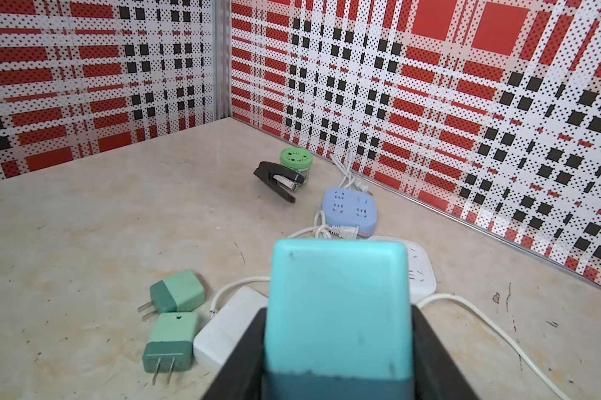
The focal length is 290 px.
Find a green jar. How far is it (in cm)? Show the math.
Location: (294, 159)
Opposite edges: (282, 150), (311, 166)
Size in pixels = √((311 − 282)² + (166 − 150)²) = 33 px
Real size ≈ 7.2 cm
Distance from the camera = focal length × real size ÷ size in pixels = 290 × 7.2 ÷ 33 = 63.3 cm
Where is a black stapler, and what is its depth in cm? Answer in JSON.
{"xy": [276, 179], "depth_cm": 55.4}
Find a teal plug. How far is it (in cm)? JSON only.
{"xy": [339, 308], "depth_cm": 7.8}
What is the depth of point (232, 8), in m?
0.756
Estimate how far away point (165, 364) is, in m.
0.273
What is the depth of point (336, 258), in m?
0.082
